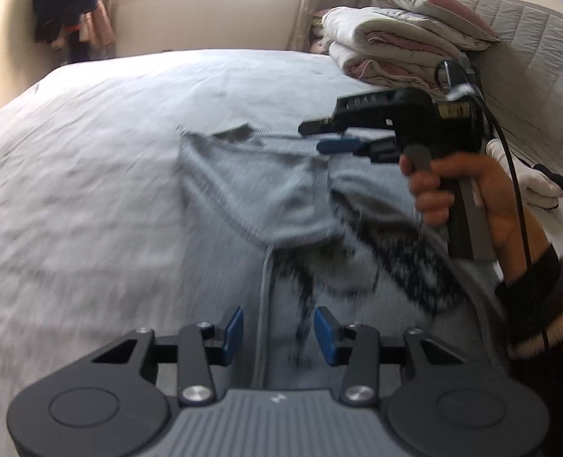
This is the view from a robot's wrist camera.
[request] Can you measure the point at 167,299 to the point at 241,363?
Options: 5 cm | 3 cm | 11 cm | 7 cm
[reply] 7 cm
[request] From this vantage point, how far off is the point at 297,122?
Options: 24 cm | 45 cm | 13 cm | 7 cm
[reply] 45 cm
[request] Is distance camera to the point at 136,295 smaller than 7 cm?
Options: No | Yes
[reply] No
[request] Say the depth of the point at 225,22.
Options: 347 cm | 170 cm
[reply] 170 cm
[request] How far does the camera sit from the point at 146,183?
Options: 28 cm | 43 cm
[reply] 28 cm
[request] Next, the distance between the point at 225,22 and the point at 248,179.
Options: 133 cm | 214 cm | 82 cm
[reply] 214 cm
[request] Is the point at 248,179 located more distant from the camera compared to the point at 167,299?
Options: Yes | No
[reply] Yes
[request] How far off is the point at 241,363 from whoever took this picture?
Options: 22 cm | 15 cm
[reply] 15 cm
